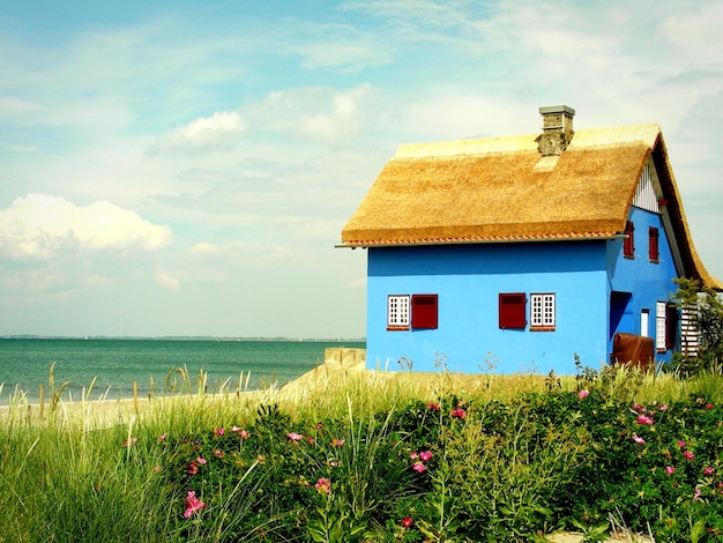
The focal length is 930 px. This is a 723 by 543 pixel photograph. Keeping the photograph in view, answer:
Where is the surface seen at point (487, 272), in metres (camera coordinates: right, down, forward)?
(3.12, 0.01, 22.83)

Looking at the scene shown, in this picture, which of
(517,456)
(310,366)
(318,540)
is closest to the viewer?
(318,540)

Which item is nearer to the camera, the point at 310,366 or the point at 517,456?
the point at 517,456

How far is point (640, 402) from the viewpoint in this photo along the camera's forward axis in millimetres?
11578

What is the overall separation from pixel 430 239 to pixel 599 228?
4.19 meters

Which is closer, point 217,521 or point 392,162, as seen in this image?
point 217,521

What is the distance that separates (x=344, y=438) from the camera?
7.62 metres

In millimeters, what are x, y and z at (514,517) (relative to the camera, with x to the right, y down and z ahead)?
(1083, 1737, 6551)

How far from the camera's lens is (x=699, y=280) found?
88.7ft

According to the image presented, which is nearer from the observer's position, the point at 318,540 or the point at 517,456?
the point at 318,540

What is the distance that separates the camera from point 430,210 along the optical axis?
78.1 ft

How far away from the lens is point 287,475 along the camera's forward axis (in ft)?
23.4

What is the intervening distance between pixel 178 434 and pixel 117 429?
2.09 ft

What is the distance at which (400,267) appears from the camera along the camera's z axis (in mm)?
23906

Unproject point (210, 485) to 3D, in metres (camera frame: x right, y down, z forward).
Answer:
(-1.13, 1.60, 6.92)

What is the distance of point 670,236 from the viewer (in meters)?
27.1

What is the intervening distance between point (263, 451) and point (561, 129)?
18543 mm

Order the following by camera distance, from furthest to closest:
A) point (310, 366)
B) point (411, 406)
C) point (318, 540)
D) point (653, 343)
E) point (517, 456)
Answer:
point (310, 366), point (653, 343), point (411, 406), point (517, 456), point (318, 540)

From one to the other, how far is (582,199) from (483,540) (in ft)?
54.1

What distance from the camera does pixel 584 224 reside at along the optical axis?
2142cm

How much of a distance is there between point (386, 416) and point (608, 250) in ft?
47.3

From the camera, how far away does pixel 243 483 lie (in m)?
6.99

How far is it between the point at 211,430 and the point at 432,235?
48.8ft
